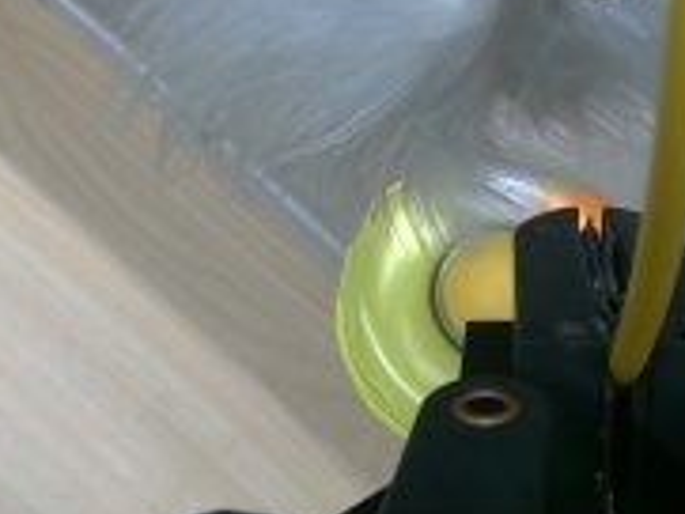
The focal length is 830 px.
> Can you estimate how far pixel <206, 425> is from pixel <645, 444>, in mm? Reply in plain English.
roughly 436 mm
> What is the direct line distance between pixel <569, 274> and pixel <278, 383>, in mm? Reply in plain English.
My estimate is 409 mm.
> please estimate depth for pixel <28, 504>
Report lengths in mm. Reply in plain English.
Depth: 498 mm.
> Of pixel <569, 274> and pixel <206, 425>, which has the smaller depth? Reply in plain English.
Pixel <569, 274> is closer to the camera.
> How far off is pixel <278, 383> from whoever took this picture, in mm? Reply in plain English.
Somewhere near 494 mm.
